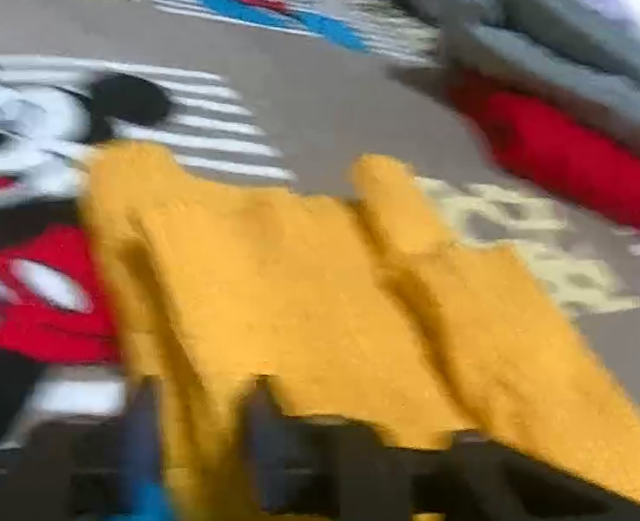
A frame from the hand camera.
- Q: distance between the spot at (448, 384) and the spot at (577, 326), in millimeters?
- 164 mm
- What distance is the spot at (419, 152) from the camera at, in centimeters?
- 45.2 cm
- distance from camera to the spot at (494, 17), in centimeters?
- 49.1 cm
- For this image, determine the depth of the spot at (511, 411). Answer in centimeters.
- 19.7 cm
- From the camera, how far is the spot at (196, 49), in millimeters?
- 455 mm
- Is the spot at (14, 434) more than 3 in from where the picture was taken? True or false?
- true
